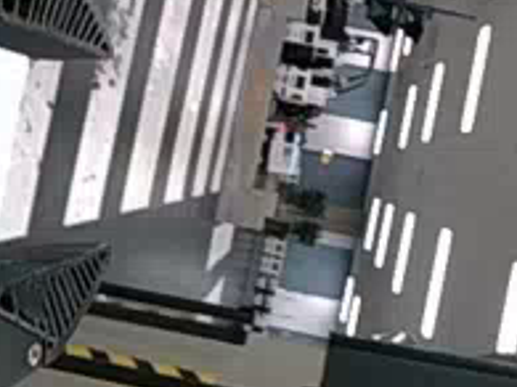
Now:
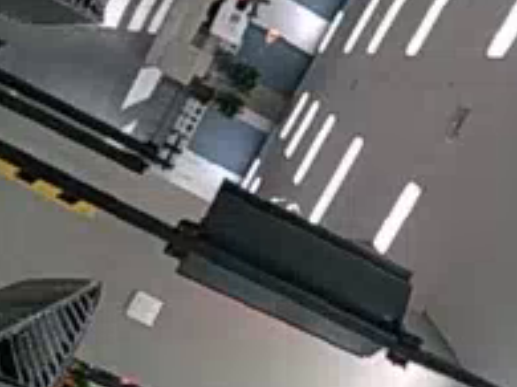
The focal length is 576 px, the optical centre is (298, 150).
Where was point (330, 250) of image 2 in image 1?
[463, 378]
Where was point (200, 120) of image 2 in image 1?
[283, 256]
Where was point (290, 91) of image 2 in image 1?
[360, 201]
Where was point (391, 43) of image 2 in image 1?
[443, 126]
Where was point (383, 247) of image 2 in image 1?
[512, 346]
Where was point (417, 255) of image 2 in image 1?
out of view
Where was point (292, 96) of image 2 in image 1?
[364, 205]
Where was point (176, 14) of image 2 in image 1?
[232, 166]
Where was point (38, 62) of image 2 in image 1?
[119, 258]
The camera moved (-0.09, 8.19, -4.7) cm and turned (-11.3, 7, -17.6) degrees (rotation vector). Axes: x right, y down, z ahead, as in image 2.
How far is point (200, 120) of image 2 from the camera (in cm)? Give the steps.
In image 1: (283, 256)
Lens distortion: small
Corrected for the turn = (283, 256) rotated by (11.3, -7, 17.6) degrees = (200, 123)
Shift in y = 123 − 120 = 3 px, too small to triangulate
Depth ≈ 1176.8 cm
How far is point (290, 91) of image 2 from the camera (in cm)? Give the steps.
In image 1: (360, 201)
Lens distortion: small
Corrected for the turn = (360, 201) rotated by (11.3, -7, 17.6) degrees = (289, 94)
Shift in y = 94 − 91 = 3 px, too small to triangulate
Depth ≈ 1196.2 cm
